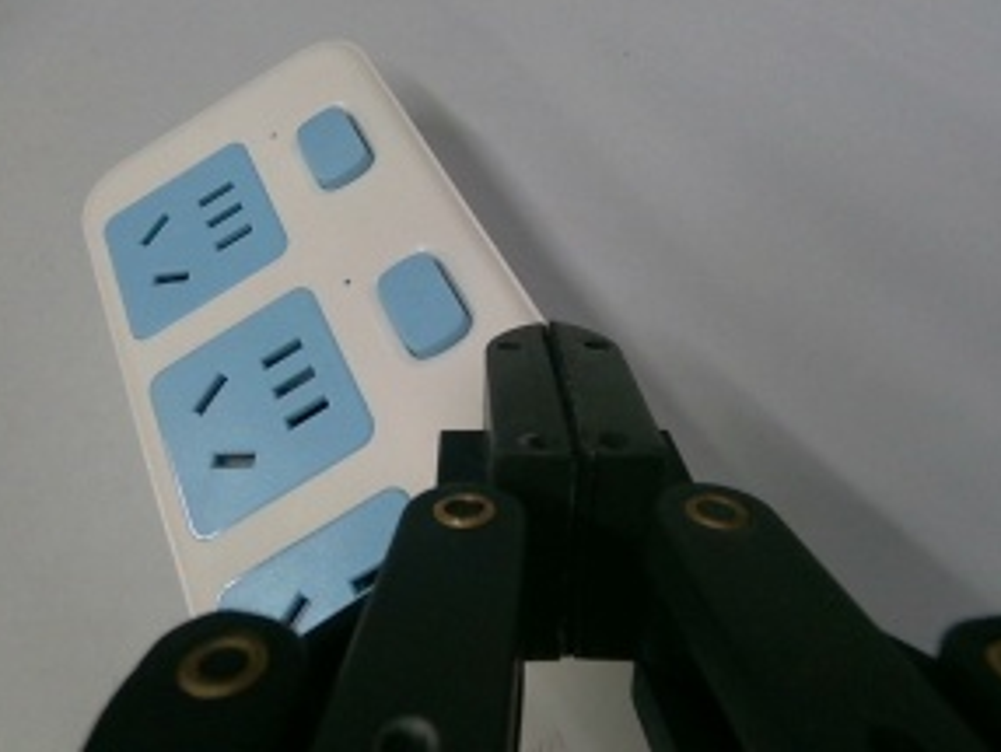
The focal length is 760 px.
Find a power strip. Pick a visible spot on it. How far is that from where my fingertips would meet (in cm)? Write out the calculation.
Where the fingertips would meet: at (528, 376), depth: about 11.2 cm
Power strip: at (313, 292), depth: about 13.3 cm
Forward = object depth - fingertip depth = 13.3 - 11.2 = 2.1 cm
Right of the fingertips: about -3.6 cm
Down from the fingertips: about -1.3 cm
Total distance = sqrt(forward^2 + right^2 + down^2) = sqrt(2.1^2 + (-3.6)^2 + (-1.3)^2) = 4.4 cm
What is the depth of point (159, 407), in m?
0.133
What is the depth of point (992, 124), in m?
0.140
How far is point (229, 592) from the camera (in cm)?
11.4
